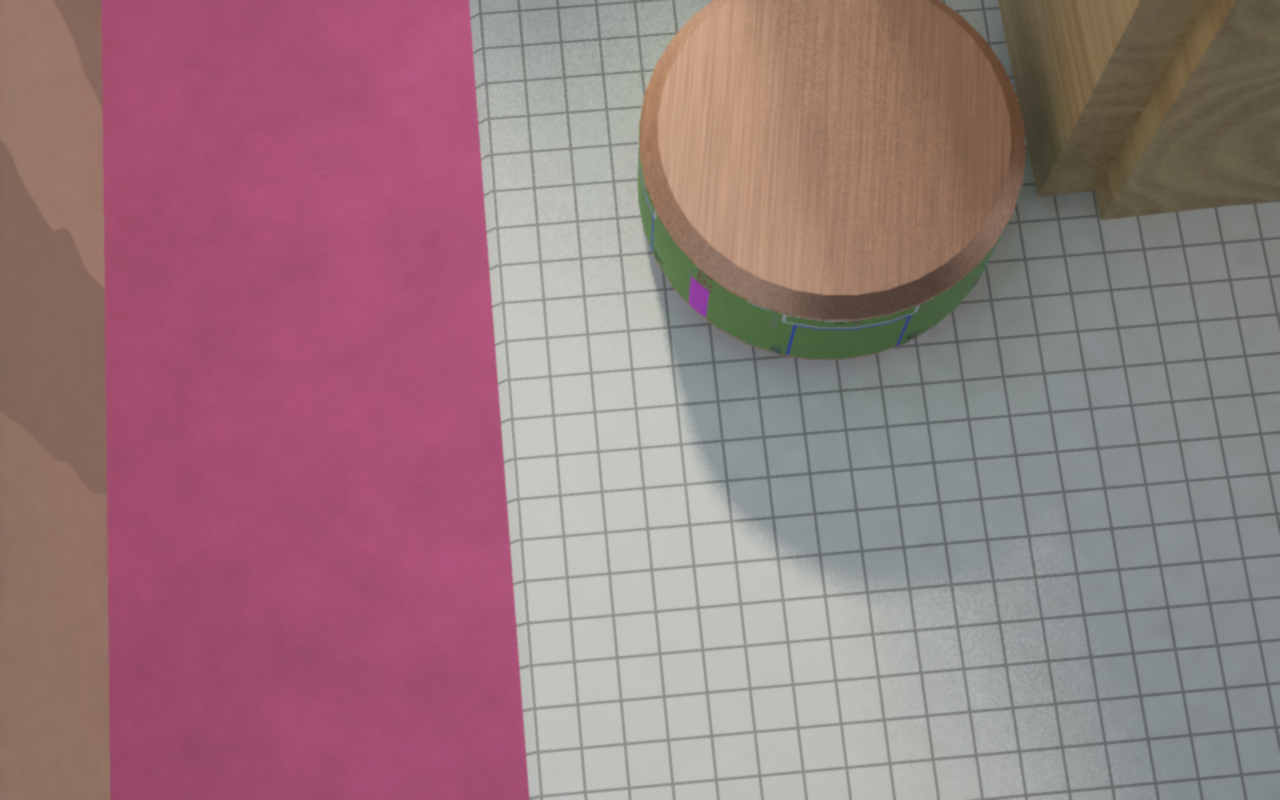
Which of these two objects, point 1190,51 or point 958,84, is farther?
point 958,84

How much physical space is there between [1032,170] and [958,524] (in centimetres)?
8.7

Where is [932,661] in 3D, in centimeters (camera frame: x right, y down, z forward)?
(6.4, 5.7, 41.8)

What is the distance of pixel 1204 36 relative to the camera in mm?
370

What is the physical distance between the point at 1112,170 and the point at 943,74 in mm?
48

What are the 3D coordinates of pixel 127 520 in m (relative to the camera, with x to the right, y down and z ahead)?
(-0.356, 0.084, 1.333)

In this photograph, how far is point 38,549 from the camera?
3.794 feet

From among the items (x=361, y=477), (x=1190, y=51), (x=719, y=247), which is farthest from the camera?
(x=361, y=477)

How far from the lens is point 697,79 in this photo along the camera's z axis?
0.42 metres

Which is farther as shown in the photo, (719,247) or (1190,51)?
(719,247)

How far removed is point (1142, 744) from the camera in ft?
1.35

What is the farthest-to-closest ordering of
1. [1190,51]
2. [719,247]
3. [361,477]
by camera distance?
1. [361,477]
2. [719,247]
3. [1190,51]

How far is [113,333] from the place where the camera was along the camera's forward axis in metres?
1.37

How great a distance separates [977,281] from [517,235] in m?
0.11

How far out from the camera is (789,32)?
0.42 meters

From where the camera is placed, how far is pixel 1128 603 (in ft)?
1.39

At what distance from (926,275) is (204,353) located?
103.3 centimetres

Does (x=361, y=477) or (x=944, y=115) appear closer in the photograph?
(x=944, y=115)

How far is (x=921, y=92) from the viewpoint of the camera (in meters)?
0.42

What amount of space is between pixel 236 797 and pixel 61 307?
344mm

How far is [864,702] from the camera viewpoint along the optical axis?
0.41 metres

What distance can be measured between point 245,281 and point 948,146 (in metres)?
1.03

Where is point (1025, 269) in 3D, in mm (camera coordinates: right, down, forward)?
(90, -30, 446)
